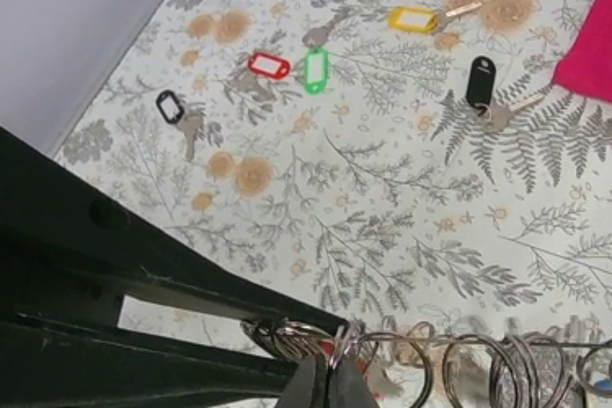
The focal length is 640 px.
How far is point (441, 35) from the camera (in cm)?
56.0
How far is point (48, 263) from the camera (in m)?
0.165
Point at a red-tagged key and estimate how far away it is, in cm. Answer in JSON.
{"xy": [265, 62], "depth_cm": 62.5}
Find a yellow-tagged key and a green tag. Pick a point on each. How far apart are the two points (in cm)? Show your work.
Yellow-tagged key: pixel (410, 20), depth ≈ 57.5 cm
Green tag: pixel (315, 66), depth ≈ 60.1 cm
Difference across the image ≈ 9.2 cm
Depth difference = 60.1 - 57.5 = 2.6 cm
Straight-line distance = √(difference across the image² + depth difference²) = √(9.2² + 2.6²) = 9.6 cm
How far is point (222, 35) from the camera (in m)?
0.659
